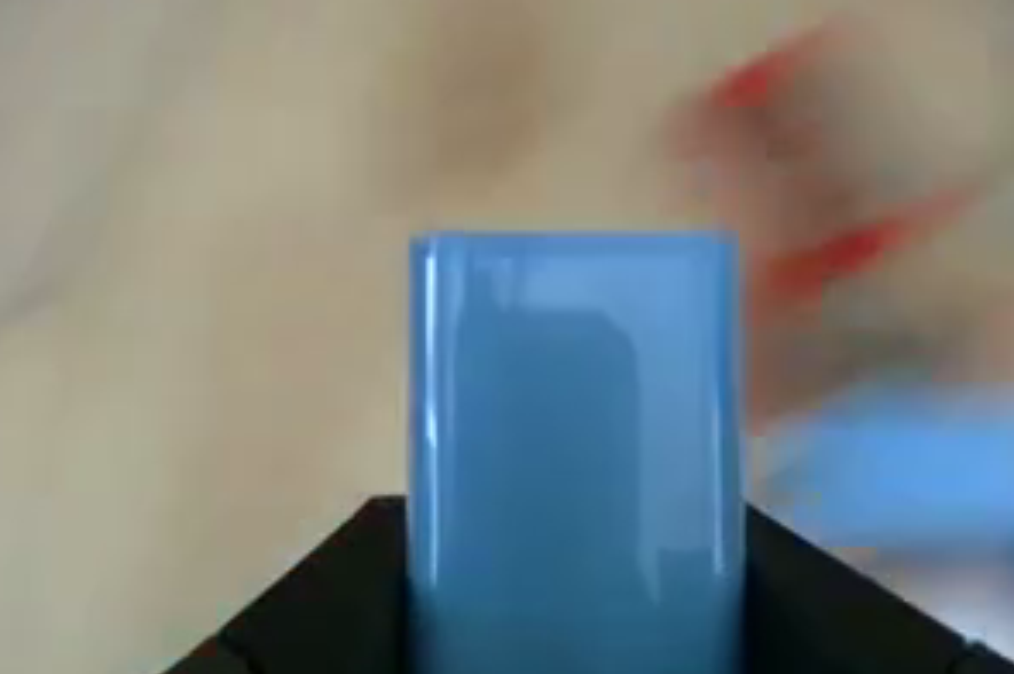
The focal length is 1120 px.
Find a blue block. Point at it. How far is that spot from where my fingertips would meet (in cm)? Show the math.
Where the fingertips would meet: pixel (550, 547), depth ≈ 11.0 cm
Blue block: pixel (579, 386), depth ≈ 8.7 cm
Forward = object depth − fingertip depth = 8.7 − 11.0 = -2.3 cm
Right of the fingertips ≈ 0.0 cm
Down from the fingertips ≈ -1.6 cm
Straight-line distance = √(forward² + right² + down²) = √((-2.3)² + 0.0² + (-1.6)²) = 2.8 cm
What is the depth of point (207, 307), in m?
0.278
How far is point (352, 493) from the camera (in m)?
0.262
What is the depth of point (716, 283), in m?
0.089
